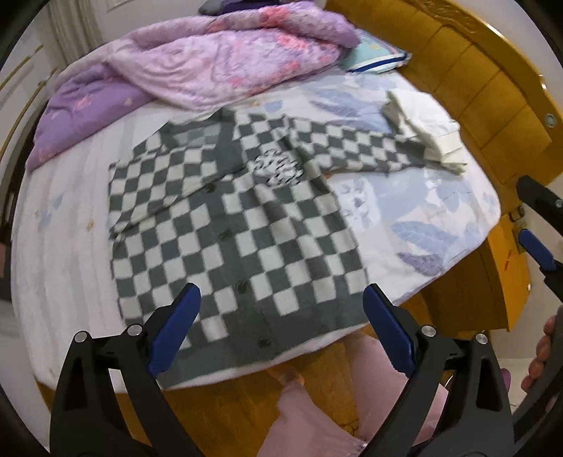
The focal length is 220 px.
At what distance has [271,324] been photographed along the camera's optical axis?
39.5 cm

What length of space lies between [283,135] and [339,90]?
1.201 ft

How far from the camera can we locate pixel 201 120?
22.74 inches

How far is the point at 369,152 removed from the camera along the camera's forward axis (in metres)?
0.563

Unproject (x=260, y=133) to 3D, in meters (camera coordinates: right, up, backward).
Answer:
(-0.052, 0.266, -0.557)

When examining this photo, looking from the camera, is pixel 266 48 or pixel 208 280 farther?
pixel 266 48

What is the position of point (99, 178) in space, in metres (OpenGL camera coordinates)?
(-0.557, 0.157, -0.483)

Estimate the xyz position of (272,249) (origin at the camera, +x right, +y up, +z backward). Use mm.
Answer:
(-14, -42, -447)

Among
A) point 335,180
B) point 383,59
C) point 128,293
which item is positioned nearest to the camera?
point 128,293

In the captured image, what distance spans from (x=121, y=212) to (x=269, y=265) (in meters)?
0.398

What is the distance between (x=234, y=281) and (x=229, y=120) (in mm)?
455

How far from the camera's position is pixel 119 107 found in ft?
1.779

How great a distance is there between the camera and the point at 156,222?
0.446 meters

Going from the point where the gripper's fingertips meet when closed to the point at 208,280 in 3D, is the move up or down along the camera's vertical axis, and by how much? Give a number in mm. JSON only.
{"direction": "down", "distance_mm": 68}

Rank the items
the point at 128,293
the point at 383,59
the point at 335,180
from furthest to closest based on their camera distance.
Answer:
the point at 383,59 > the point at 335,180 > the point at 128,293

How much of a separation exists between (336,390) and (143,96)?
4.867 feet

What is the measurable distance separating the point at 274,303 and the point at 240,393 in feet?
2.211

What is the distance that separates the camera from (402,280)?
449 mm

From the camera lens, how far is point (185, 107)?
1.924 feet

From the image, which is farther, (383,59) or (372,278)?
(383,59)

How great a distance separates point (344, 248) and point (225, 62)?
705mm

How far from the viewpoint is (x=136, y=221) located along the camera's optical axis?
43.6 centimetres

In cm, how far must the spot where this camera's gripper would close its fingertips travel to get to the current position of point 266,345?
31.8

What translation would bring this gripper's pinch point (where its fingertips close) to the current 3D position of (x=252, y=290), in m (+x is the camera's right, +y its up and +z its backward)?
(-0.053, -0.087, -0.284)

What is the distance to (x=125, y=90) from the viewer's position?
0.532 m

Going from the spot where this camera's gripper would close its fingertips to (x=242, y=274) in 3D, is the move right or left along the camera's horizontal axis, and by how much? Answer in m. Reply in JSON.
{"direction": "left", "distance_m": 0.074}
